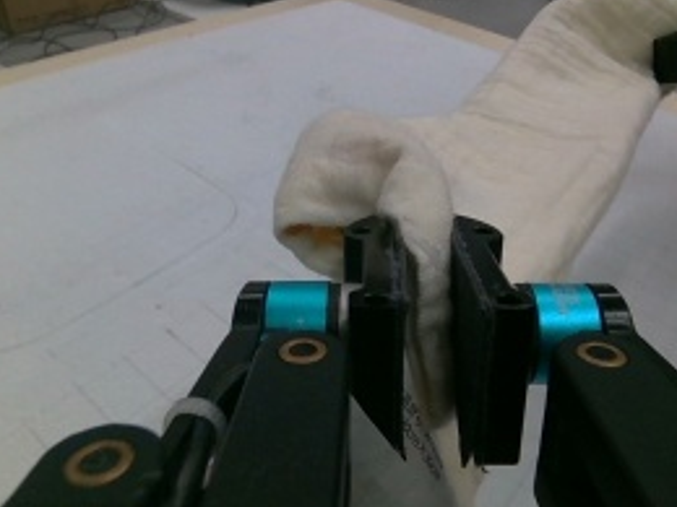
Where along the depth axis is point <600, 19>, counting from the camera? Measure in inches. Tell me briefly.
Maybe 10.4 inches.
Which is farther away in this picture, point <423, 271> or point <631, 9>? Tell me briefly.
Looks like point <631, 9>.
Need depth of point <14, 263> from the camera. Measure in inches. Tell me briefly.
Roughly 10.4 inches from the viewpoint.
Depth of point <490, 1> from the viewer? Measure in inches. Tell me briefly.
Estimated at 115.3 inches.
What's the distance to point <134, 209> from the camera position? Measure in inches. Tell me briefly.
Depth: 11.8 inches.
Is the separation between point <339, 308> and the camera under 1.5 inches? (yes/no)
no
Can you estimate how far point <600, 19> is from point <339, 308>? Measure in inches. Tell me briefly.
About 9.9 inches, straight-line.
